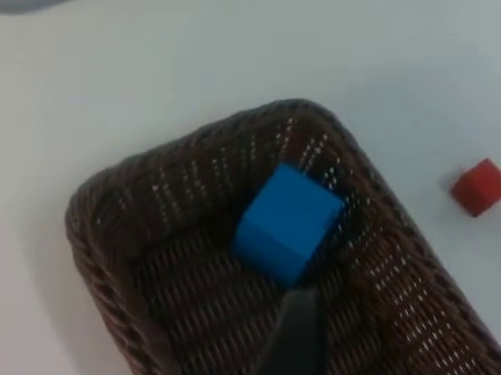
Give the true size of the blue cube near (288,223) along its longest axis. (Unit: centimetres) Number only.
7.1
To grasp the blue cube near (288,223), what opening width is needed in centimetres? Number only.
4.9
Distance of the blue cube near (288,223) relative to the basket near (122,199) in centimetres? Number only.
10.0
